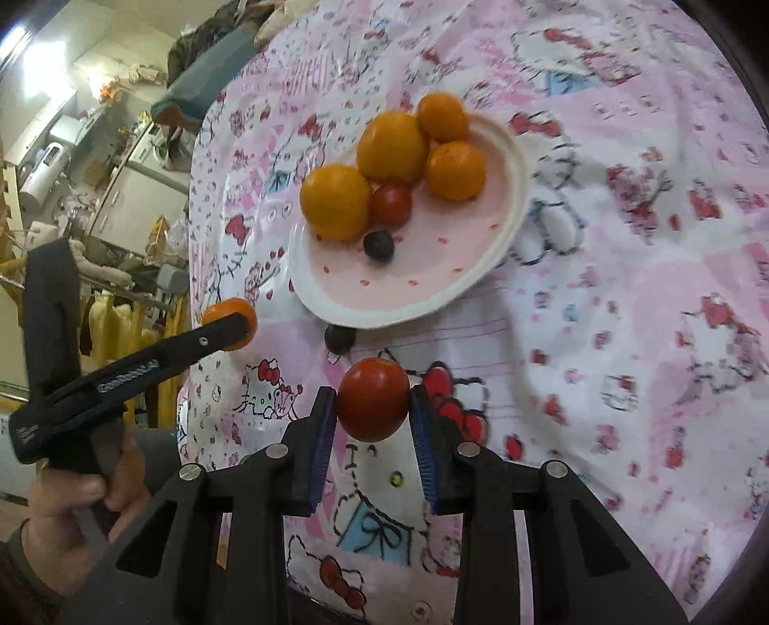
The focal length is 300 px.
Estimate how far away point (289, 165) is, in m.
0.308
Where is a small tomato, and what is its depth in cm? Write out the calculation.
Position in the image: (390, 205)
Endpoints: (370, 207), (412, 207)
Apparent size = 412 − 370 = 42 px
Actual size ≈ 3.1 cm
Depth = focal length × actual size ÷ apparent size = 300 × 3.1 ÷ 42 = 22.1 cm
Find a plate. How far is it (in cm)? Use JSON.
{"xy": [385, 298], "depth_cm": 19.8}
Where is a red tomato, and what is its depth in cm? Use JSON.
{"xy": [374, 399], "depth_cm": 11.4}
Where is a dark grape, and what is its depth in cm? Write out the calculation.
Position in the image: (378, 245)
Endpoints: (364, 250), (394, 244)
Apparent size = √((394 − 364)² + (250 − 244)²) = 31 px
Actual size ≈ 2.2 cm
Depth = focal length × actual size ÷ apparent size = 300 × 2.2 ÷ 31 = 21.3 cm
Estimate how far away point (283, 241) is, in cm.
27.7
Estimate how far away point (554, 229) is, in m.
0.142
